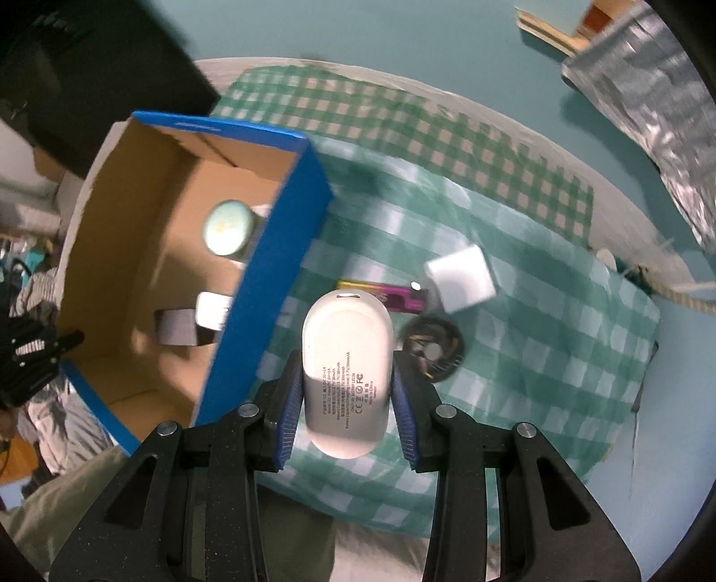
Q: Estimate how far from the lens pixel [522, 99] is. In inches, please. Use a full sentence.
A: Looking through the camera, pixel [522, 99] is about 16.4 in away.
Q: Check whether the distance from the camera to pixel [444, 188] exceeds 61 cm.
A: no
